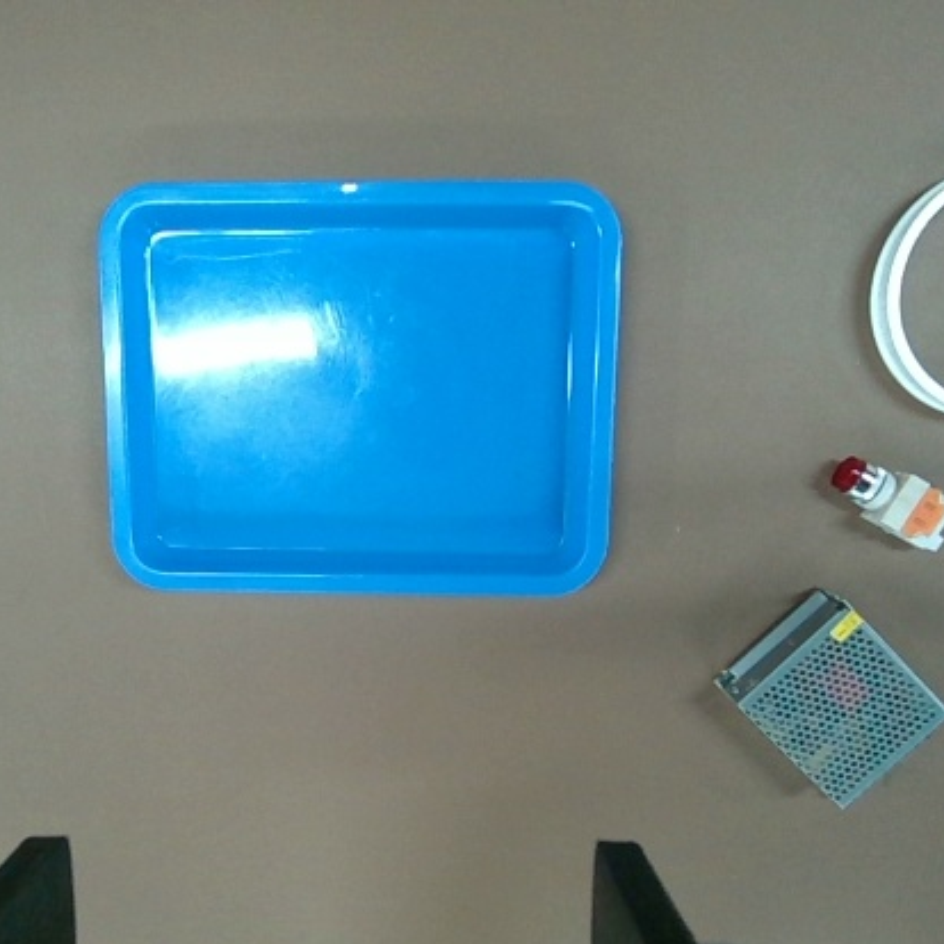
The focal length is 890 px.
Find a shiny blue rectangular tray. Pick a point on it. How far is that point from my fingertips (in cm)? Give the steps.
Where the fingertips would meet: pixel (332, 891), depth ≈ 16.4 cm
Shiny blue rectangular tray: pixel (363, 370), depth ≈ 59.7 cm
Forward = object depth − fingertip depth = 59.7 − 16.4 = 43.3 cm
Right of the fingertips ≈ -0.6 cm
Down from the fingertips ≈ -18.8 cm
Total distance = √(forward² + right² + down²) = √(43.3² + (-0.6)² + (-18.8)²) = 47.2 cm
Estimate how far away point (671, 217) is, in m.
0.576
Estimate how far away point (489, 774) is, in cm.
64.2
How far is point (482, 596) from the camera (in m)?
0.620
